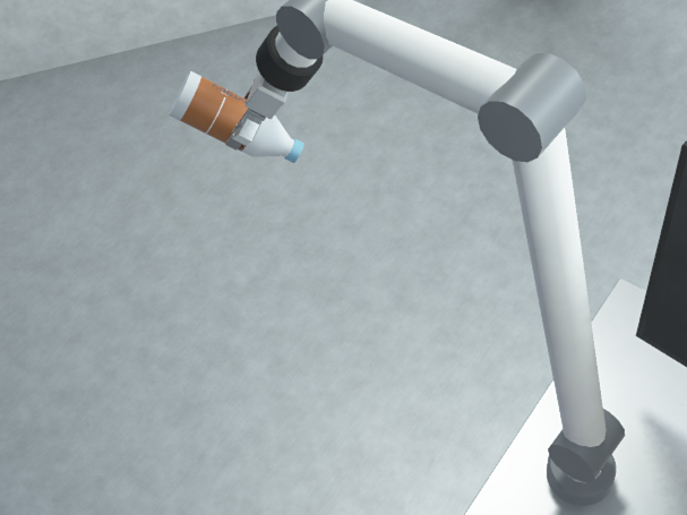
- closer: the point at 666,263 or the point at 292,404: the point at 666,263
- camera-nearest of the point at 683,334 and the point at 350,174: the point at 683,334
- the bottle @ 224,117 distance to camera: 4.3 ft
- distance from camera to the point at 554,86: 3.0 ft
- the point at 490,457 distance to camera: 7.6 ft
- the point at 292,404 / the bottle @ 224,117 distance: 4.2 ft
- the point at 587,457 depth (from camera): 4.2 ft
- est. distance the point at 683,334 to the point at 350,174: 5.5 ft
